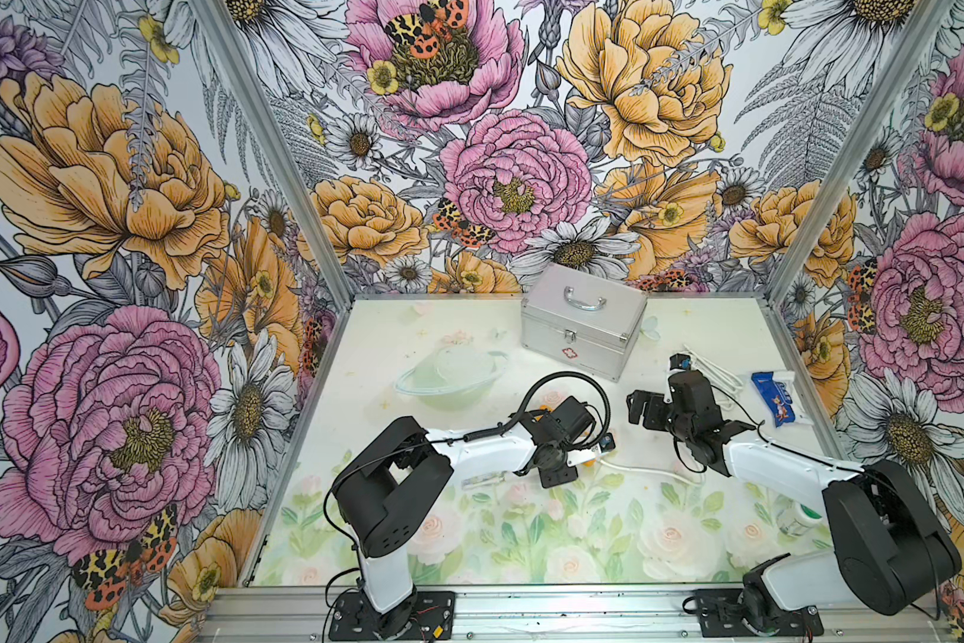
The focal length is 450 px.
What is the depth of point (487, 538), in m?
0.84
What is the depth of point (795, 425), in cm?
97.5
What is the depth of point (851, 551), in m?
0.46
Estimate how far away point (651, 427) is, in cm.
83.7
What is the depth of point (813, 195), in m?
1.05
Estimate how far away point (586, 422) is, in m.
0.75
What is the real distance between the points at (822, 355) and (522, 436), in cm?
83.3
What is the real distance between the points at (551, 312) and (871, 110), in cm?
73.8
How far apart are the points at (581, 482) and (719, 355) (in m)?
0.48
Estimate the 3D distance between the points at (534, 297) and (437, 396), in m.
0.32
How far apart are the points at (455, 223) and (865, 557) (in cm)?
97.4
